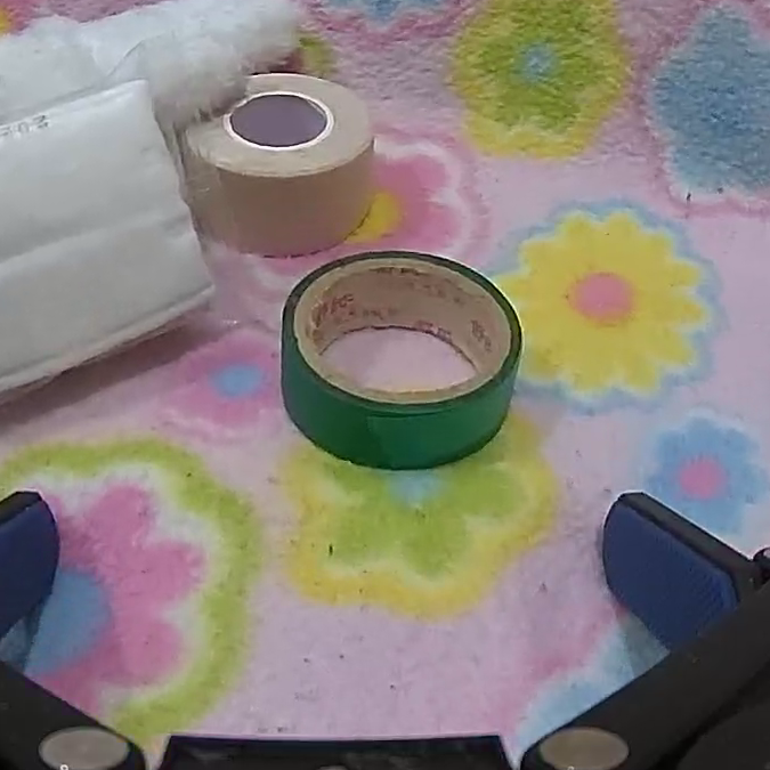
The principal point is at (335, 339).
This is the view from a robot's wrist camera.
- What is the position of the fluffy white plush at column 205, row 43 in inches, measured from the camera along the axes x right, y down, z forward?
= (-1.3, -2.6, 8.2)
